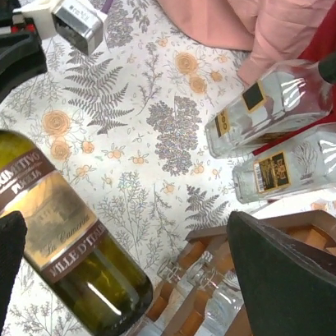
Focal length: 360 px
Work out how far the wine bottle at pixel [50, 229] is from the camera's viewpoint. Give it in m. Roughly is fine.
0.28m.
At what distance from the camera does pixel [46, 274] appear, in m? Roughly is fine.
0.28m.
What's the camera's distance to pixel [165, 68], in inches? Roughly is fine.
23in.
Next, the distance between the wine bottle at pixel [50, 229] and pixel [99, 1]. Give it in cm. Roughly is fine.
44cm.
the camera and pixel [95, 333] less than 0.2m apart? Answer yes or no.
No.
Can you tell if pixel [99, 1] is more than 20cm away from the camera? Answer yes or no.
Yes.
